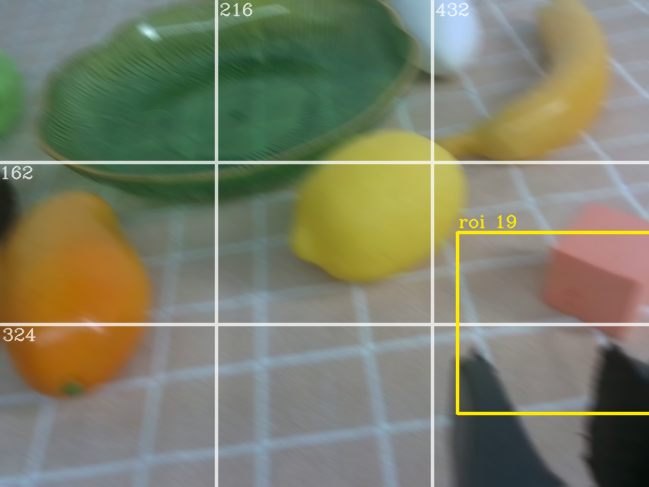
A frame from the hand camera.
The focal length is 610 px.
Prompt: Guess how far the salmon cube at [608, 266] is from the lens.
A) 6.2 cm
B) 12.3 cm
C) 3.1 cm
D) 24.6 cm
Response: D) 24.6 cm

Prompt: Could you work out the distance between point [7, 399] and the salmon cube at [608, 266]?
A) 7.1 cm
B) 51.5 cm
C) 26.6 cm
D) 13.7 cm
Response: C) 26.6 cm

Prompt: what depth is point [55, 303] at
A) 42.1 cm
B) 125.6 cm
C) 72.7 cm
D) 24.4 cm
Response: D) 24.4 cm

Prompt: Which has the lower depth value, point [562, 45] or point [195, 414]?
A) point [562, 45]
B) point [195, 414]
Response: B) point [195, 414]

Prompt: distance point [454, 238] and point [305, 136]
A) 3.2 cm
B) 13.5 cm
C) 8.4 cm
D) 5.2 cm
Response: B) 13.5 cm

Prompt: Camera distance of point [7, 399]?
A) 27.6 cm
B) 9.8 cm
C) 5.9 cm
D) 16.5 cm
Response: A) 27.6 cm

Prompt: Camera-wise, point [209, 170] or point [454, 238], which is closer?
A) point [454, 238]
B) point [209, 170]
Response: A) point [454, 238]

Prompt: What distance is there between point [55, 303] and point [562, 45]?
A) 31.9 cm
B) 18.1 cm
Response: A) 31.9 cm

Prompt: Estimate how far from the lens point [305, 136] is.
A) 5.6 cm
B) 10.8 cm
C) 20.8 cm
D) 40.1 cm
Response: D) 40.1 cm

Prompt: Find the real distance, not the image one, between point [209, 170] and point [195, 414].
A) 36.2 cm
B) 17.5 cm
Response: B) 17.5 cm

